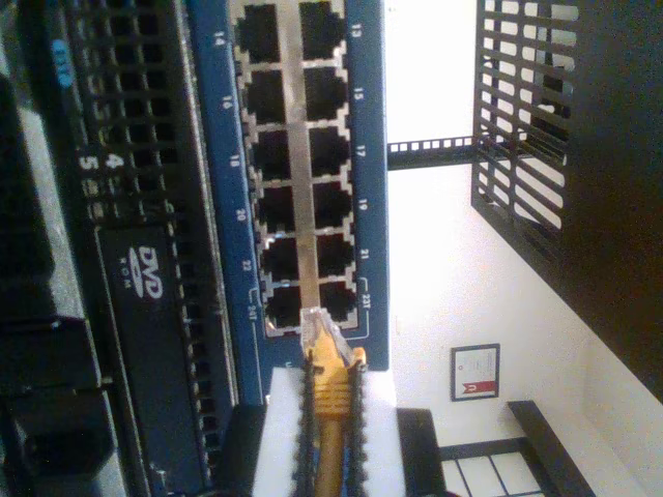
[request] Which has the larger distance to the camera, point (632, 425) or the DVD logo near (146, 271)?
A) point (632, 425)
B) the DVD logo near (146, 271)
[reply] A
[request] Estimate the distance that separates the DVD logo near (146, 271) and point (398, 196).
A) 1.6 meters
B) 2.8 meters
[reply] B
[request] Distance, point (263, 180) to point (543, 305)?
A) 3.1 meters
B) 0.8 meters
C) 0.4 meters
D) 1.6 meters
[reply] A
